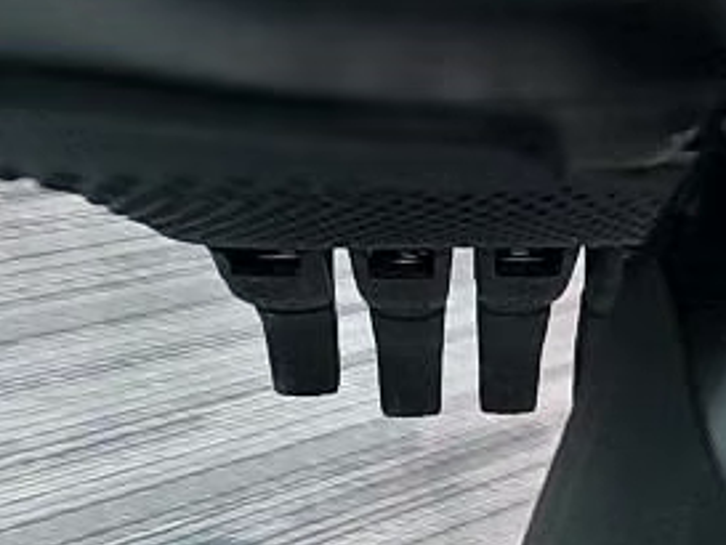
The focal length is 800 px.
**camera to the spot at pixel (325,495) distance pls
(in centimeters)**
54.9 centimeters

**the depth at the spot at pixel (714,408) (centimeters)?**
5.3 centimeters

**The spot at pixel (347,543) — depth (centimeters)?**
54.3 centimeters

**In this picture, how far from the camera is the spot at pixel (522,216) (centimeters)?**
7.9 centimeters

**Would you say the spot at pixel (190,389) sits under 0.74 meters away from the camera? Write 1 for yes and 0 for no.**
1

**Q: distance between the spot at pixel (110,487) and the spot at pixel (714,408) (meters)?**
0.526 meters

